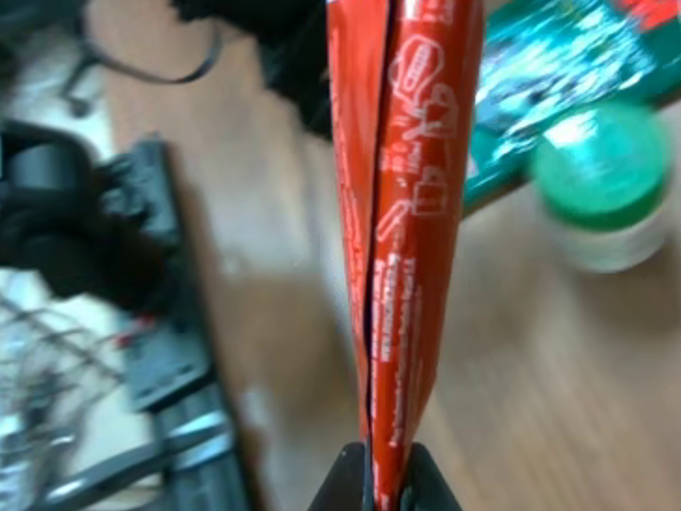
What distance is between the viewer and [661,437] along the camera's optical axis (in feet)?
0.991

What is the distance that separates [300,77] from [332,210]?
0.184 m

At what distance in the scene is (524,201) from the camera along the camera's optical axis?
386mm

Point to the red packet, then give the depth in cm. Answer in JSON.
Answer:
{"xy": [403, 195], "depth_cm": 8.0}

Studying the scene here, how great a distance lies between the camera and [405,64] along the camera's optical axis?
78 mm

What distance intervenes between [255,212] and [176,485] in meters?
0.204

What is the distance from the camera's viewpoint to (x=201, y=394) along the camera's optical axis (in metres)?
0.417

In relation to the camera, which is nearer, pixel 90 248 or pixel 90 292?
pixel 90 248

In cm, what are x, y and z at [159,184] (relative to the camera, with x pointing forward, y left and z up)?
(50.6, 14.6, 5.8)

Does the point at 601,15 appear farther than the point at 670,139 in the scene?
Yes

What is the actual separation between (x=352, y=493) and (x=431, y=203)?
3.8 cm

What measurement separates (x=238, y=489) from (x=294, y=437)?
4.6 centimetres

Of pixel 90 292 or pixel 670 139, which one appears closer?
pixel 670 139

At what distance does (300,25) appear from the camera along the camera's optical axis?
0.277 m

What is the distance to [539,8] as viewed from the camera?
0.420 m

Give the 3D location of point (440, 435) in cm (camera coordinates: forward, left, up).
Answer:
(35.5, -6.0, -10.6)

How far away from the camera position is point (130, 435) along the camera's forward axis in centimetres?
44.5

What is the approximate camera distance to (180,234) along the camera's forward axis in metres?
0.489
